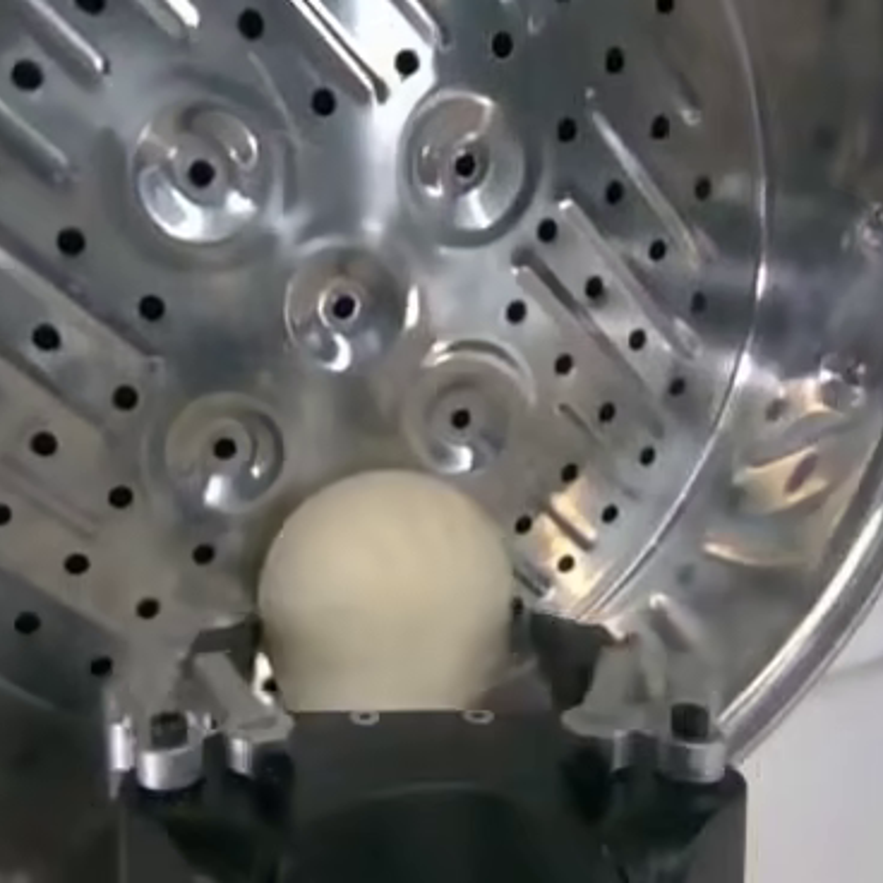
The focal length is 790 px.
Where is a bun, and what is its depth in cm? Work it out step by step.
Position in the image: (389, 589)
Endpoints: (262, 591), (514, 591)
Span in pixels = 514 − 262 = 252 px
Physical span ≈ 7.4 cm
Depth = focal length × physical span / span in pixels = 790 × 7.4 / 252 = 23.2 cm
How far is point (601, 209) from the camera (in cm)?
23.4
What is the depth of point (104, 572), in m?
0.22
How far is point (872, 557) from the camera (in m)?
0.21
